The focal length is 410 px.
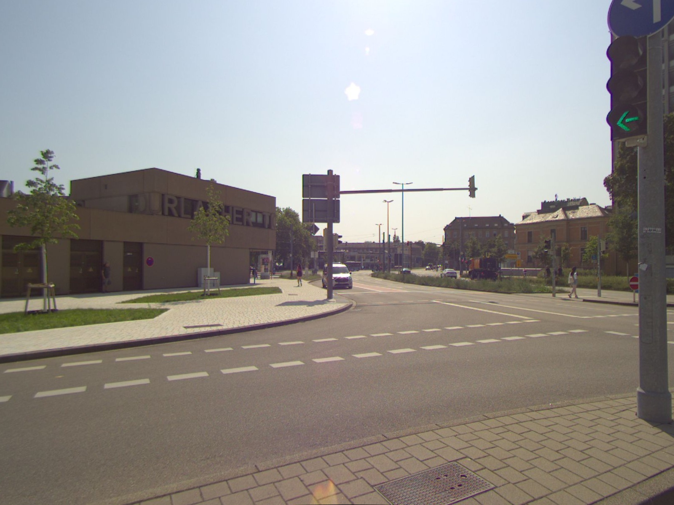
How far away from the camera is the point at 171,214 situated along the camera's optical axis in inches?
1109

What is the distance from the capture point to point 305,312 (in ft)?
40.4

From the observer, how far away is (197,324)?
10.1 metres

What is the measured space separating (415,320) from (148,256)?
21091 millimetres

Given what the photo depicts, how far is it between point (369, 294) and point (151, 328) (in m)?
12.2

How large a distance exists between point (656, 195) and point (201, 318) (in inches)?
1529

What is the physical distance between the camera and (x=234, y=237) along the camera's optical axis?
33567mm

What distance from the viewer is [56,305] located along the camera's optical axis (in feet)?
55.9

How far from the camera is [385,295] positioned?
64.1ft

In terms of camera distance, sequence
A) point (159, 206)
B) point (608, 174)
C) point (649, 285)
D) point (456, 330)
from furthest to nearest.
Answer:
point (608, 174) → point (649, 285) → point (159, 206) → point (456, 330)

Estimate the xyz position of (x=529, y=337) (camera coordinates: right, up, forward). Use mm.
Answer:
(3803, -1616, 8081)

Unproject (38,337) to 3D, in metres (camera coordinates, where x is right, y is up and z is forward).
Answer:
(-6.10, -1.67, 8.64)

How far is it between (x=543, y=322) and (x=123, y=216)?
2363cm

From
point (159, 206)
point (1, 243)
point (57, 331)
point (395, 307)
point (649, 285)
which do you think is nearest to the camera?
point (57, 331)

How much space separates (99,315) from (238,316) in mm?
4429

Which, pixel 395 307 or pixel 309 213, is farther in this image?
pixel 309 213

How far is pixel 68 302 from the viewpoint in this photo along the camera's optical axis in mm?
17898

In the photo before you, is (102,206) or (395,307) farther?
(102,206)

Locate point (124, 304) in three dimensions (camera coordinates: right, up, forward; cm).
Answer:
(-838, -197, 1659)

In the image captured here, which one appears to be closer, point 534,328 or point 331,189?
point 534,328

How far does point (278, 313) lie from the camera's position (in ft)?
40.1

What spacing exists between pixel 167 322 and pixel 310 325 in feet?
12.2

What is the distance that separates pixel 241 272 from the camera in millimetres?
34327
